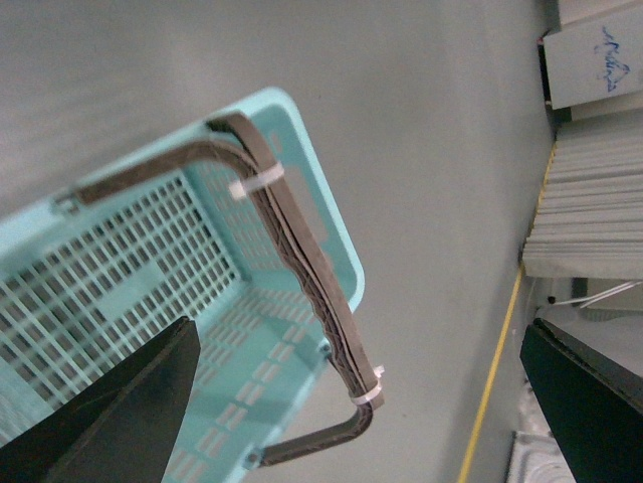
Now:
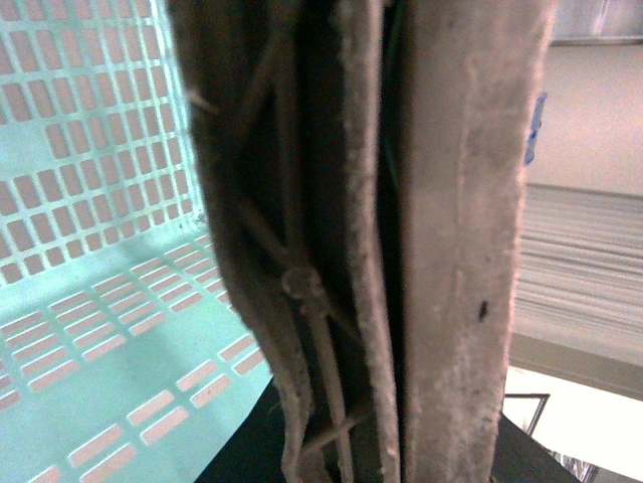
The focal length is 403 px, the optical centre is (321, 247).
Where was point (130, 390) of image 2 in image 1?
out of view
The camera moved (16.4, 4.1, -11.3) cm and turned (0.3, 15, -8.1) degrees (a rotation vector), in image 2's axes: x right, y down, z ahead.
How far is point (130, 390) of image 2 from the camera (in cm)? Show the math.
Match in image 1: out of view, so can't triangulate
Depth by eye ≈ 23.1 cm
